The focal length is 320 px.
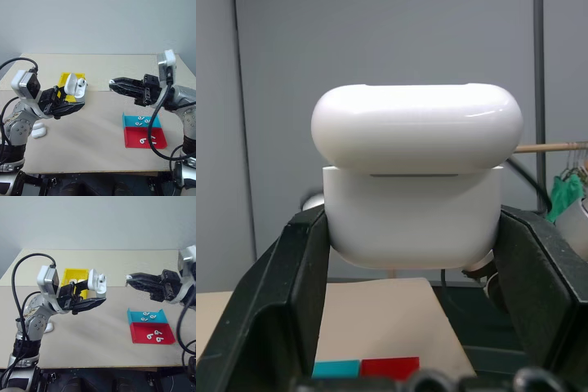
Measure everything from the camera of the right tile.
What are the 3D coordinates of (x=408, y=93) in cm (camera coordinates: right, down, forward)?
(0.4, -2.3, 7.3)

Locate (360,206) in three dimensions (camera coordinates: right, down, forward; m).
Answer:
(-0.009, 0.003, 0.087)

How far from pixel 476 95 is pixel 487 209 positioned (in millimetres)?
31

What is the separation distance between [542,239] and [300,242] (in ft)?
0.181

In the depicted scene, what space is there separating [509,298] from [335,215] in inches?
2.04

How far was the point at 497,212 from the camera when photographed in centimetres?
9.0

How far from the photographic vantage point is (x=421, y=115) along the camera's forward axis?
0.070 metres

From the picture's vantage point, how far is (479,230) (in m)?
0.088

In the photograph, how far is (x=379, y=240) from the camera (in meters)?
0.089

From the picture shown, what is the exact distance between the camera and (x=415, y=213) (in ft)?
0.286

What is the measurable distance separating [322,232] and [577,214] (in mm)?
278

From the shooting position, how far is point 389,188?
3.38 inches

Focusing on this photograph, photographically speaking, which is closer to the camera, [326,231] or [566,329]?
[566,329]

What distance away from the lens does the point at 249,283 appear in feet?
0.202

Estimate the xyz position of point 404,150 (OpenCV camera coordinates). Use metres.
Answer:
(0.003, -0.010, 0.072)

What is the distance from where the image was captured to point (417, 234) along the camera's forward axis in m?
0.088

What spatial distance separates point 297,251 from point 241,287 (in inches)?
0.53

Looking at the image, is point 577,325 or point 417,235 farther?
point 417,235

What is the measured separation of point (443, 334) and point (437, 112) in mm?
450

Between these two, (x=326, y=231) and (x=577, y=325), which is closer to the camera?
(x=577, y=325)

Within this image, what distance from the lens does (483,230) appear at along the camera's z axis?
0.088 meters
